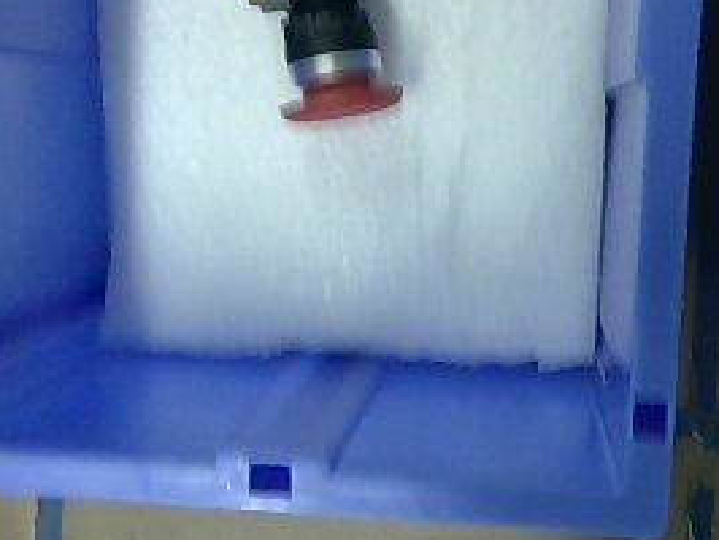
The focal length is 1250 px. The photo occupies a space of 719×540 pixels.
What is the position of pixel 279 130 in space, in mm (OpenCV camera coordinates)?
(-25, -45, 407)

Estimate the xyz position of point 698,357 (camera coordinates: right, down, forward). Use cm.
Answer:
(11.8, 3.1, 42.8)

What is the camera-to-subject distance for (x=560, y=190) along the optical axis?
0.40 meters

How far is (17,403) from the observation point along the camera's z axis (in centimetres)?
35.7

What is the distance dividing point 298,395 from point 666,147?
0.14 m

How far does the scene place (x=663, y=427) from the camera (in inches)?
11.65

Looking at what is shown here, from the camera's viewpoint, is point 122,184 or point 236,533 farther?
point 236,533

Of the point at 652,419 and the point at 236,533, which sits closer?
the point at 652,419

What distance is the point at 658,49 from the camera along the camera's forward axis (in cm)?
28.7

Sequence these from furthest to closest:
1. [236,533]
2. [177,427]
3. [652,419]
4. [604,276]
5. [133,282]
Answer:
[236,533]
[133,282]
[604,276]
[177,427]
[652,419]

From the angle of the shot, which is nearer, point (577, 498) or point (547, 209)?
point (577, 498)

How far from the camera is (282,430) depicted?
0.33m

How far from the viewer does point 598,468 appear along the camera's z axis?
31.3 cm

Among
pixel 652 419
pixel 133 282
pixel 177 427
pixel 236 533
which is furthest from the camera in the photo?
pixel 236 533

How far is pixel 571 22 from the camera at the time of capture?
15.40 inches

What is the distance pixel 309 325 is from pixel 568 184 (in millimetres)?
96

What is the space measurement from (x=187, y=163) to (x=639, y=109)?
163 mm

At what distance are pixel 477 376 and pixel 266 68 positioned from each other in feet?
0.39

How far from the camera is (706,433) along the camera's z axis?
1.415 ft

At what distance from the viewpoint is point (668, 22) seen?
0.29 m

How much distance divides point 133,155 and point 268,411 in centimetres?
11.0

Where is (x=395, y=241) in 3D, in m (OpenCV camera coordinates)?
(0.012, -0.009, 0.406)

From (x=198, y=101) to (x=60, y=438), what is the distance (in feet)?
0.42
